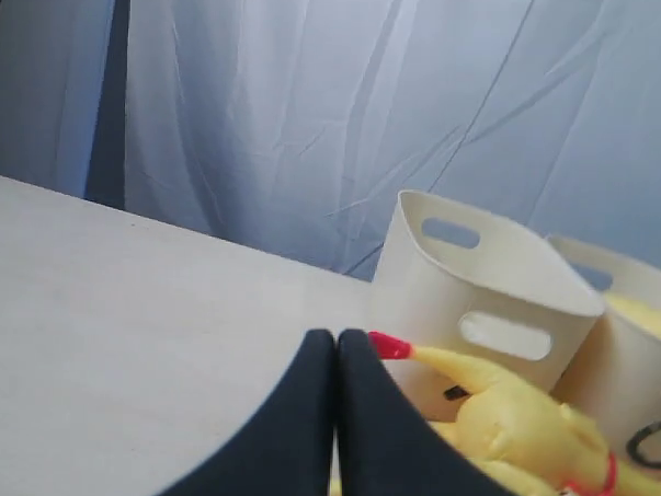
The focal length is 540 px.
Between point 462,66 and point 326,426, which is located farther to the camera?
point 462,66

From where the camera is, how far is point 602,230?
32.55 inches

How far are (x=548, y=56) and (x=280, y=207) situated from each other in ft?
1.483

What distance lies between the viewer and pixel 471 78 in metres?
0.756

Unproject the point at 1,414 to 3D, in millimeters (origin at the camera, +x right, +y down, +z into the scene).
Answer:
(-213, 108, 360)

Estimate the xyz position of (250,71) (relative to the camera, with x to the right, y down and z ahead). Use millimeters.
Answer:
(-120, -266, 803)

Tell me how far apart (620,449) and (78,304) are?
1.635 ft

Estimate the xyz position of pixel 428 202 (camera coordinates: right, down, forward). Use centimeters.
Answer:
(11.9, -5.6, 65.3)

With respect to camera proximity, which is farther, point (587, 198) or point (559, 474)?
point (587, 198)

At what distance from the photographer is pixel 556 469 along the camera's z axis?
1.333 ft

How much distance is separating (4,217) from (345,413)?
0.612m

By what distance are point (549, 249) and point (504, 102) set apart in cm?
26.9

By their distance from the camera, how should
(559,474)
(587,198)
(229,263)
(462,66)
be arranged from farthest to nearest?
(587,198), (462,66), (229,263), (559,474)

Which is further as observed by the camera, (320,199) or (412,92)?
(320,199)

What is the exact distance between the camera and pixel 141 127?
0.913 m

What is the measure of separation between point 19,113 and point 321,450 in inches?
43.83

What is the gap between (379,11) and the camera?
73.8 centimetres

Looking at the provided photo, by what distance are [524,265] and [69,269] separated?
487 mm

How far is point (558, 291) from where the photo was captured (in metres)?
0.550

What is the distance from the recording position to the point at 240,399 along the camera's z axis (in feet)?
1.455

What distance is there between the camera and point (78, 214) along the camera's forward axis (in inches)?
25.42

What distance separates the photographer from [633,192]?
799 millimetres

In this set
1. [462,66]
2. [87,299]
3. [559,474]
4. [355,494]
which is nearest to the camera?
[355,494]
